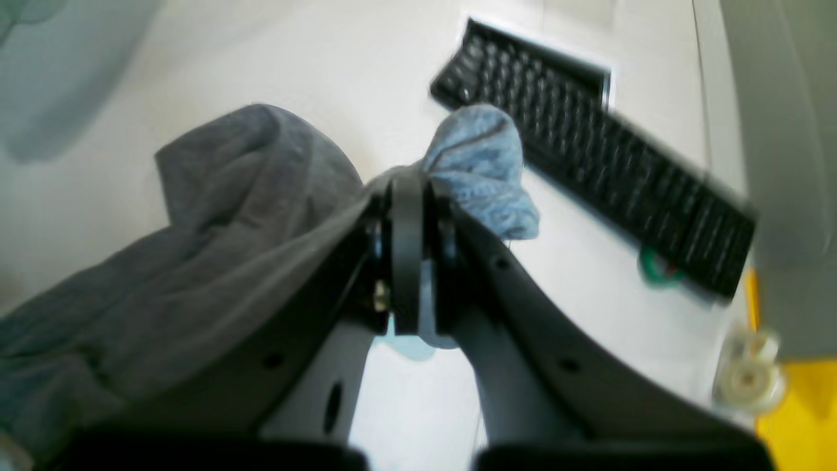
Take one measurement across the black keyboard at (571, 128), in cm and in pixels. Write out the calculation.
Physical size: about 44.6 cm
Opposite edges: (459, 49), (747, 253)
Apparent size = sqrt((747 - 459)^2 + (253 - 49)^2) = 353 px
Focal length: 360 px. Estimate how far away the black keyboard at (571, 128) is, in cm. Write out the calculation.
Depth = focal length * physical size / apparent size = 360 * 44.6 / 353 = 45.5 cm
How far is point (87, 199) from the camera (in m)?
0.327
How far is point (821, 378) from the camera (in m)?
0.438
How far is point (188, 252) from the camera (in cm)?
29.7
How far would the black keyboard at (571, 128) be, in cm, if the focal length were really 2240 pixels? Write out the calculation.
Depth = focal length * physical size / apparent size = 2240 * 44.6 / 353 = 283.0 cm
